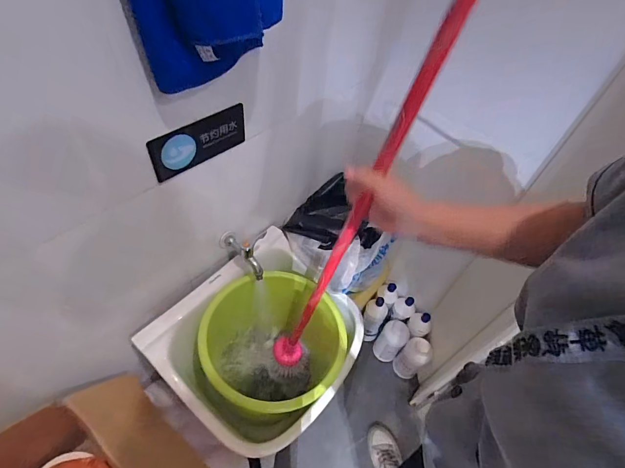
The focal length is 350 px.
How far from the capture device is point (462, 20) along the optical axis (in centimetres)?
33.6

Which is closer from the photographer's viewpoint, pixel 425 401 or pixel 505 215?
pixel 505 215

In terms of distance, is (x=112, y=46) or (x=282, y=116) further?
(x=282, y=116)

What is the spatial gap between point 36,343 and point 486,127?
892mm

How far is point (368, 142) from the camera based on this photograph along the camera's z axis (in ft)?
3.268

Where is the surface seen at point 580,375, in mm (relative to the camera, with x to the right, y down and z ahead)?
(162, 86, 211)

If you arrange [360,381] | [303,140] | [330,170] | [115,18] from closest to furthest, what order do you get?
[115,18], [303,140], [330,170], [360,381]

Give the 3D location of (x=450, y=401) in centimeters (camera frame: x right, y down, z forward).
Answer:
(17.6, 21.5, 44.7)

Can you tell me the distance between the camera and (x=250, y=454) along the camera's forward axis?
2.159 feet

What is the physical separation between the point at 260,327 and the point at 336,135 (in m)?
0.552

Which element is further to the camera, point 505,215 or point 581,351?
point 505,215

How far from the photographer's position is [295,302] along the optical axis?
3.222 feet

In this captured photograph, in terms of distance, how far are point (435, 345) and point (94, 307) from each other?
98.5 centimetres

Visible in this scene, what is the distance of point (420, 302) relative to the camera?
47.95 inches

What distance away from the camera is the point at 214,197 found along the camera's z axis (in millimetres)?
758

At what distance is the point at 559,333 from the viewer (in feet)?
0.763

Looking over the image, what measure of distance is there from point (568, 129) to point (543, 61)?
17.8cm

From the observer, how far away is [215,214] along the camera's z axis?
0.798 m

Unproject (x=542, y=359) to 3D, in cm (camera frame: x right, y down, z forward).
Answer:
(15.8, 8.6, 24.0)

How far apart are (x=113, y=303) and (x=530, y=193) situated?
0.892 metres

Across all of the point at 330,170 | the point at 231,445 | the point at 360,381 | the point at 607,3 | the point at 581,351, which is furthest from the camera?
the point at 360,381

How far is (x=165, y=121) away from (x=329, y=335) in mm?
655

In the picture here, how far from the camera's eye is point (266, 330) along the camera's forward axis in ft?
3.029
